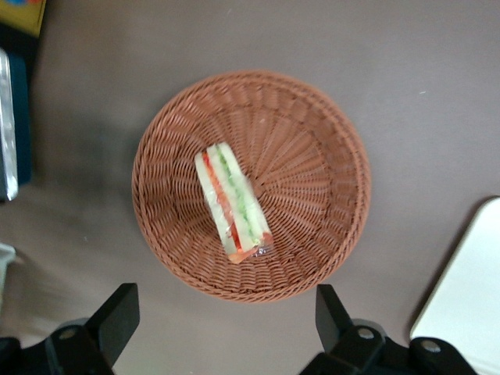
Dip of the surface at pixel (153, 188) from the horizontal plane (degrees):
62°
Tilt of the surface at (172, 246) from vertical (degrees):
34°
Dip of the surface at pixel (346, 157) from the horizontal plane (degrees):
62°
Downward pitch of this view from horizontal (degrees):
78°
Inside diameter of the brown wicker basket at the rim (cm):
27cm
